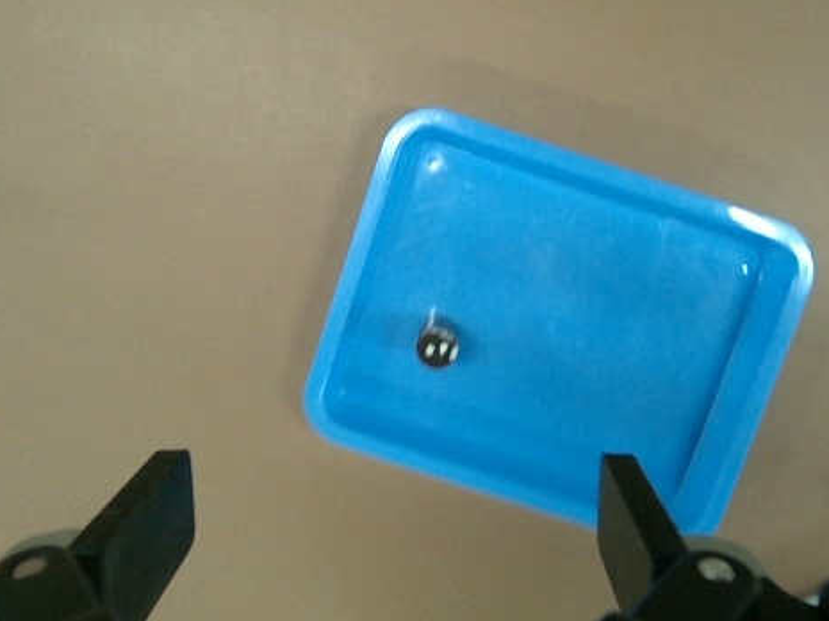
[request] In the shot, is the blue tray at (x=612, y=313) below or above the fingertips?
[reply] above
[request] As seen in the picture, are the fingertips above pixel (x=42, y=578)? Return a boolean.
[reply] true
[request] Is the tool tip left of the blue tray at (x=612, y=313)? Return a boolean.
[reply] true
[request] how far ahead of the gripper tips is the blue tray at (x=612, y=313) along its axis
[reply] around 374 millimeters
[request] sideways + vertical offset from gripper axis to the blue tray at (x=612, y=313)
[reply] right 145 millimeters; down 35 millimeters
